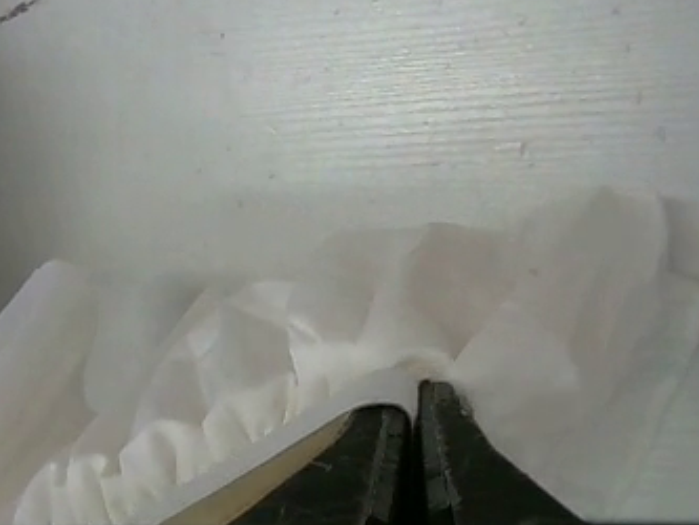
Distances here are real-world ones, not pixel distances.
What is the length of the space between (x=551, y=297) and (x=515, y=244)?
2.6cm

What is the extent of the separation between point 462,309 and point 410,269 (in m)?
0.03

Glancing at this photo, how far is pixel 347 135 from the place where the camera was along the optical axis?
0.36m

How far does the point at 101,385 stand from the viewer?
1.365 ft

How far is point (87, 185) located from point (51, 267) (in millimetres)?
44

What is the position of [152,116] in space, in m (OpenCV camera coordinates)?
(-0.090, -0.067, 0.390)

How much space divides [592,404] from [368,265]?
0.11 meters

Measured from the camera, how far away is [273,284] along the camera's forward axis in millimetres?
376

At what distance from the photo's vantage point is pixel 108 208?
0.40 meters

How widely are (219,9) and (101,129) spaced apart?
3.19 inches

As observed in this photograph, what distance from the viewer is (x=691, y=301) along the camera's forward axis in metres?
0.32

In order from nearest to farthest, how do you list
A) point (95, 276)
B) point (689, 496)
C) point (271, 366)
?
point (689, 496)
point (271, 366)
point (95, 276)

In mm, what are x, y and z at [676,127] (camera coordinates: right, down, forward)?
(127, -53, 313)

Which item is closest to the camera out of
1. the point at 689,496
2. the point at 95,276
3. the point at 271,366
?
the point at 689,496

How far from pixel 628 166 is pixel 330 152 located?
126 mm

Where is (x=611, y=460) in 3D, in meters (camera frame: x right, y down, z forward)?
(0.108, 0.082, 0.330)

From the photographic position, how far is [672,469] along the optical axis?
32.4 centimetres

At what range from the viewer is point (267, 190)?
37.3 cm

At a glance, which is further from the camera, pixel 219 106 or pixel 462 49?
pixel 219 106

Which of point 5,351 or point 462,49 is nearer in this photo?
point 462,49

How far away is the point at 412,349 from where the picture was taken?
337 millimetres

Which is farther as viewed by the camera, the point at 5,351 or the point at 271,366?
the point at 5,351

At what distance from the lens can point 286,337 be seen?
14.70 inches
